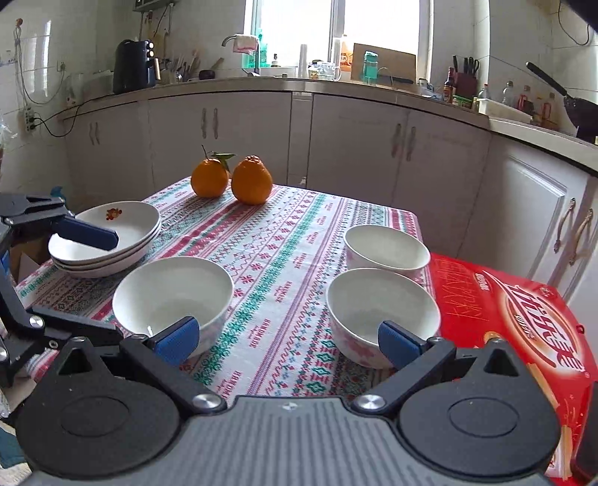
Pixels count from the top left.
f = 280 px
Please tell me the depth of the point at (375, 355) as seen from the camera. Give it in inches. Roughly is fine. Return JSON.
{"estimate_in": 8}

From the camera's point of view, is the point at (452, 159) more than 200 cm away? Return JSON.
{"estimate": false}

